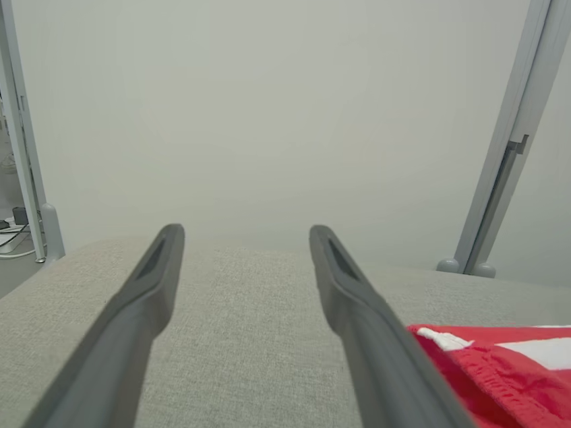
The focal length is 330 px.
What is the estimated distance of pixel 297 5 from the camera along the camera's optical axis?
1.897 ft

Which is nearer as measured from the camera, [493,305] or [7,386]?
[7,386]

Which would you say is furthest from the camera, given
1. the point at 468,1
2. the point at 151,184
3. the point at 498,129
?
the point at 151,184

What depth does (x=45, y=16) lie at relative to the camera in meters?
0.63

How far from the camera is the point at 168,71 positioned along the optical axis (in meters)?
0.65

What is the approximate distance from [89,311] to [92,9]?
62.2 centimetres

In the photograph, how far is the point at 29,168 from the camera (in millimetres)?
848

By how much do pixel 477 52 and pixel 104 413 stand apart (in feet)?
2.30

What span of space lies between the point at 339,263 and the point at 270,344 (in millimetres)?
218

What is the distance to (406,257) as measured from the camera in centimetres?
74.0

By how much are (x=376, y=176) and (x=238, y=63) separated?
347 millimetres

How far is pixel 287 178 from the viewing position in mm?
705

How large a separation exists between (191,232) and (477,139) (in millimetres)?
623

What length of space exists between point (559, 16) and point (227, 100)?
571 mm

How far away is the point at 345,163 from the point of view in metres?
0.68

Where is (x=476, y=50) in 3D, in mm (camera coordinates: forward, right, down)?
(576, 319, -274)

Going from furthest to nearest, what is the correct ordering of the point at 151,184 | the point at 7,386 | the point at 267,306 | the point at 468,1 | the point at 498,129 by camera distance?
the point at 151,184 → the point at 498,129 → the point at 468,1 → the point at 267,306 → the point at 7,386

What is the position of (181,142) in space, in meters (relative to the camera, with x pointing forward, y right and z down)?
(0.702, -0.225, -0.154)

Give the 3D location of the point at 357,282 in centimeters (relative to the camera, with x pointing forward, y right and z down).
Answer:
(8.3, 1.7, 1.7)

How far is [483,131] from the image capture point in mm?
624

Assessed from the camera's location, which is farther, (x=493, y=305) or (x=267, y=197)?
(x=267, y=197)

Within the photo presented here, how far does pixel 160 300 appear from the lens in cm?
7.8

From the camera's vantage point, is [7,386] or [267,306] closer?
[7,386]
